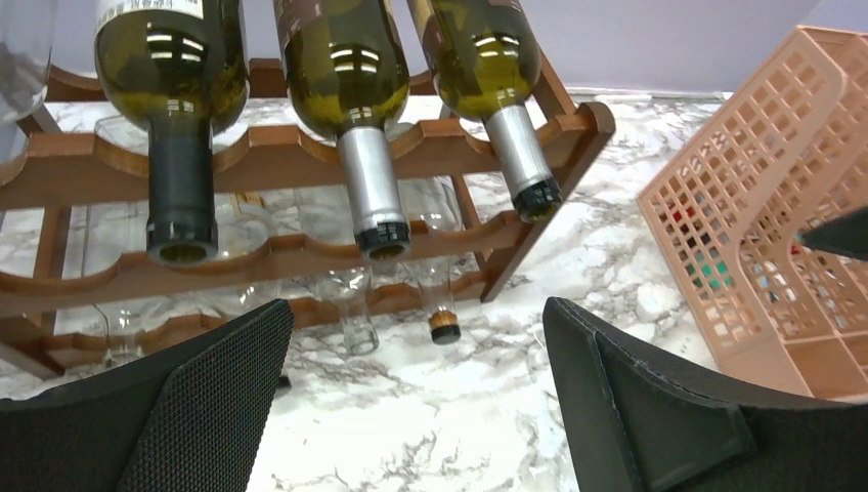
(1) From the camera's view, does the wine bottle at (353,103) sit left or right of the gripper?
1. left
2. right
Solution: 1.
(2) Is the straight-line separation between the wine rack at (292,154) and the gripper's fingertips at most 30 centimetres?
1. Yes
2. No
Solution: 1.
